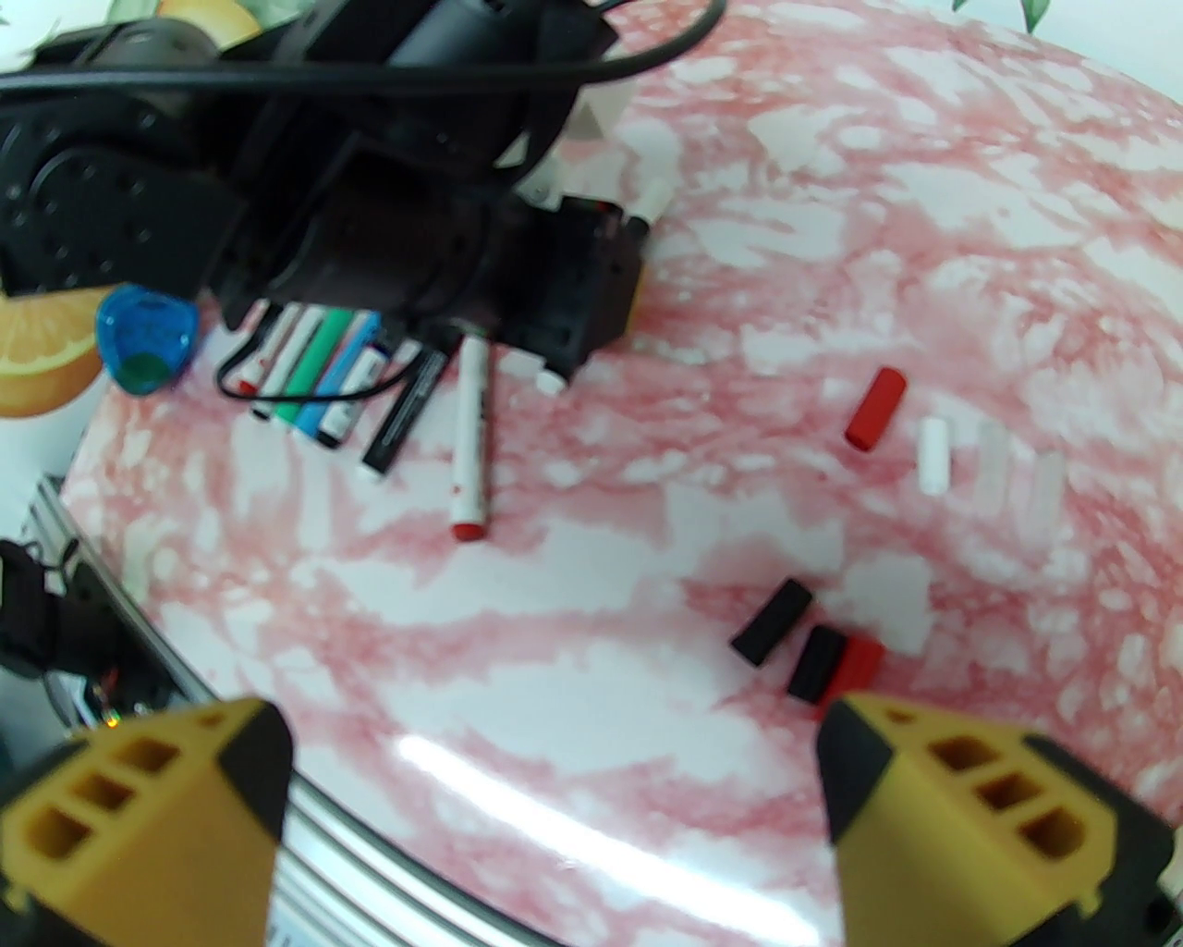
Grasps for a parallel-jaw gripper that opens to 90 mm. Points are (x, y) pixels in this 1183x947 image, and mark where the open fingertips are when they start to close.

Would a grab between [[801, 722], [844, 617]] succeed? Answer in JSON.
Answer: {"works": true}

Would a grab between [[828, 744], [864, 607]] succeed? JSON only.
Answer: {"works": true}

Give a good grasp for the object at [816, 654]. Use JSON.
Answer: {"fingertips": [[786, 747], [867, 592]]}

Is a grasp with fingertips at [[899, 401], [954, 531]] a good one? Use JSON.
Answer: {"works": false, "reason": "blocked"}

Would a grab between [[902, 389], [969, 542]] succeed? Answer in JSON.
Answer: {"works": false, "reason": "blocked"}

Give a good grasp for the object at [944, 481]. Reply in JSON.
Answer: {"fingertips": [[894, 460], [967, 465]]}

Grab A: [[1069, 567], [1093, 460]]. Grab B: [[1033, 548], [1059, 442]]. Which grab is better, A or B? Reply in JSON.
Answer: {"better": "B", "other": "misses"}

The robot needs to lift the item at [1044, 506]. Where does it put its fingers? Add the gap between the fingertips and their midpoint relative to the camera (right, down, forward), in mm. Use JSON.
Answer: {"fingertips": [[1018, 485], [1070, 500]], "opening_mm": 32, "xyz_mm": [219, 21, 205]}

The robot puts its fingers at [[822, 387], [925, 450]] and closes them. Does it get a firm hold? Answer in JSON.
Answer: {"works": false, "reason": "blocked"}

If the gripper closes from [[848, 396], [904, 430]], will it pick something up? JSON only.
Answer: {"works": true}

